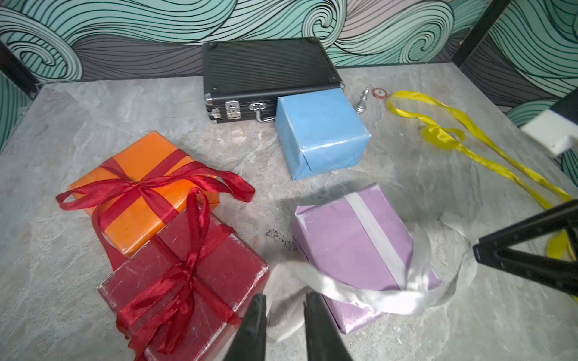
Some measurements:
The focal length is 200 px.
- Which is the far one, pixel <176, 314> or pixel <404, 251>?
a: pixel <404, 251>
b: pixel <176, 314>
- a
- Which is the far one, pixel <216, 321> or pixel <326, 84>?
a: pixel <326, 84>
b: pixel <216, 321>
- a
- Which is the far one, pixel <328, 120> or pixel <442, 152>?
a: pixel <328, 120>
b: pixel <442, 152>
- b
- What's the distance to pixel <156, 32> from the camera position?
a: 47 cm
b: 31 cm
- a
